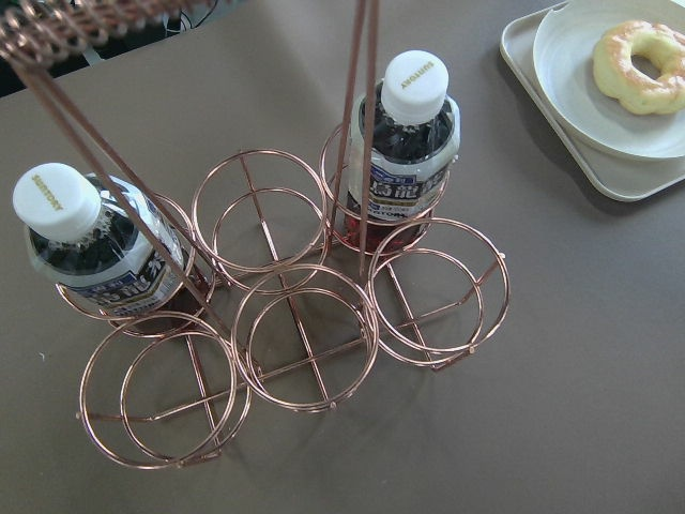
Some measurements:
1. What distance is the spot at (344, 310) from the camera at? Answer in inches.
16.3 in
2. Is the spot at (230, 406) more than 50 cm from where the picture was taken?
no
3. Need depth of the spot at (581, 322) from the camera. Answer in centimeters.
41.5 cm
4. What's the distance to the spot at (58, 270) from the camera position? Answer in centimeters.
23.3 cm
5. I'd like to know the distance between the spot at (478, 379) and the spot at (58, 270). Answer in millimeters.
306 mm
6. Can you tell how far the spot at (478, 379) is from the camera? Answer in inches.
15.6 in
